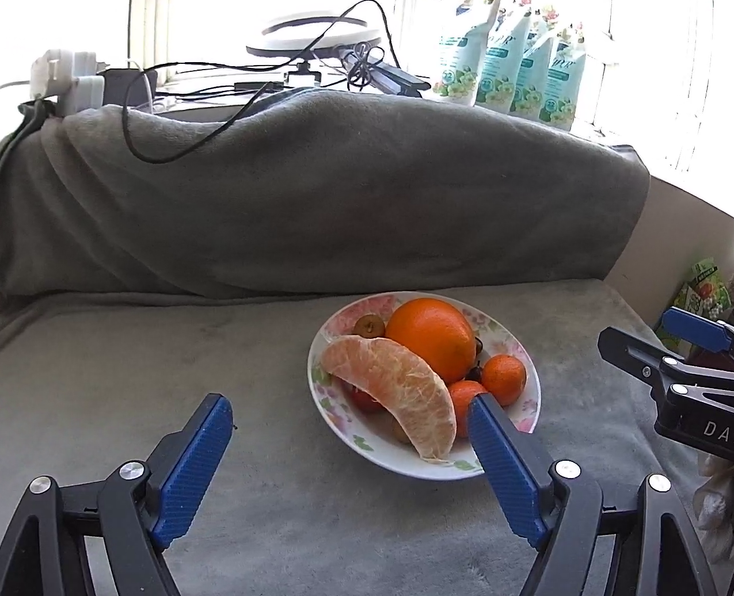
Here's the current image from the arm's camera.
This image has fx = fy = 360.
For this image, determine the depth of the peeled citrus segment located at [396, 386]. 215 millimeters
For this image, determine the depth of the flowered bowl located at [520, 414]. 232 millimeters
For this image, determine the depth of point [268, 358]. 283 millimeters
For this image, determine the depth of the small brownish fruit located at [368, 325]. 275 millimeters
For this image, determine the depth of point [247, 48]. 456 millimeters
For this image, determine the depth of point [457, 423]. 220 millimeters
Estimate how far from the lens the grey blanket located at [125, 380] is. 239 millimeters
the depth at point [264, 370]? 273 millimeters
